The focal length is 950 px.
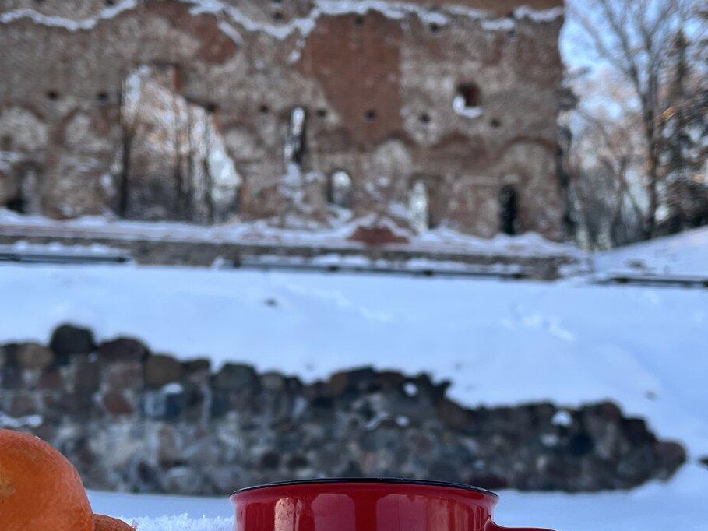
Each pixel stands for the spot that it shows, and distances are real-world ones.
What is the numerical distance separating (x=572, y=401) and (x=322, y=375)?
1536 millimetres

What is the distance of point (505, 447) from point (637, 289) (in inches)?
125

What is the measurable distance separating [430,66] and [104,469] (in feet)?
41.4

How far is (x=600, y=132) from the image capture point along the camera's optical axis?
1068 inches

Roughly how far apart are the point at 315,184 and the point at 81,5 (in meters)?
4.85

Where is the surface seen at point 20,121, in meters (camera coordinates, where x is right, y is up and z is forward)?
(-5.37, 2.31, 15.10)

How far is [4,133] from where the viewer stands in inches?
592

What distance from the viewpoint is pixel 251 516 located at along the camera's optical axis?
39.0 inches

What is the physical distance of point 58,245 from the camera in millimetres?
14606

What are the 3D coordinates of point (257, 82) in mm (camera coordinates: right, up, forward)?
(-1641, 3109, 16062)

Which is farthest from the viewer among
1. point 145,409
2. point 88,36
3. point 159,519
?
point 88,36

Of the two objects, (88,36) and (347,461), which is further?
(88,36)

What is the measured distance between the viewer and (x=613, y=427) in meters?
5.79

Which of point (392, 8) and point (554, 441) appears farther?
point (392, 8)

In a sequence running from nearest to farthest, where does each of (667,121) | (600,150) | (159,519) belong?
(159,519)
(667,121)
(600,150)

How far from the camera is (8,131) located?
15053mm

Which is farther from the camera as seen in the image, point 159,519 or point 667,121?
point 667,121

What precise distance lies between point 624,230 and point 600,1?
24.1ft

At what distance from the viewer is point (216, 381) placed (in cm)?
567

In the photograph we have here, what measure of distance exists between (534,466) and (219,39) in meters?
11.8

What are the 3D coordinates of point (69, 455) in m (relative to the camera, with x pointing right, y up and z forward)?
(-1.69, -1.13, 5.55)

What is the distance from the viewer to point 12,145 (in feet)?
49.4

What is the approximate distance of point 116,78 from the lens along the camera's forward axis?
15474 mm
